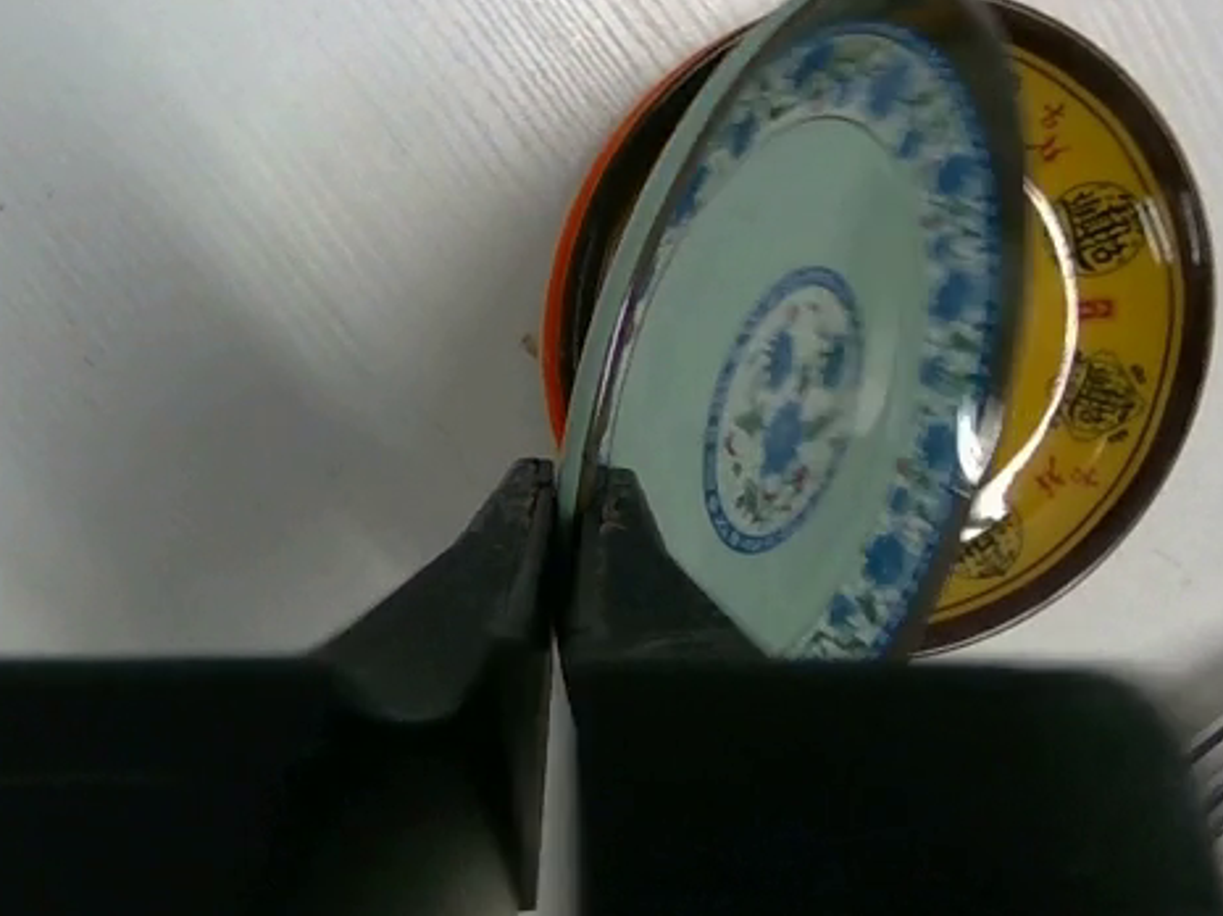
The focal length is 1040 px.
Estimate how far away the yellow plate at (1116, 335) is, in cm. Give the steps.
Physical size ≈ 12.4 cm
Edges: (1054, 597), (1113, 63)
Size in pixels = √((1113 − 1054)² + (597 − 63)²) = 537 px
Depth = focal length × physical size ÷ size in pixels = 1040 × 12.4 ÷ 537 = 24.0 cm
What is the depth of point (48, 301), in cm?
22.2
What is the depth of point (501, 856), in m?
0.069
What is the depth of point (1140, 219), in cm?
23.5
